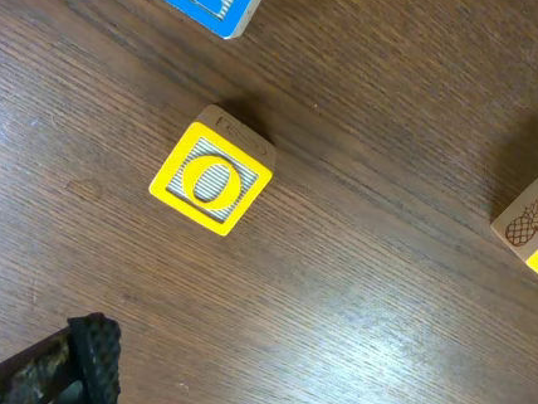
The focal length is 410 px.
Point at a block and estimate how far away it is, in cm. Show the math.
Location: (214, 175)
Opposite edges: (176, 144), (255, 198)
Size in pixels = √((255 − 176)² + (198 − 144)²) = 96 px
Real size ≈ 3.0 cm
Distance = focal length × real size / size in pixels = 410 × 3.0 / 96 = 12.8 cm
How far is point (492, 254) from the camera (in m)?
0.187
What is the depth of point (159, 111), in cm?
15.4
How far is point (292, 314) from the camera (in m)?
0.192
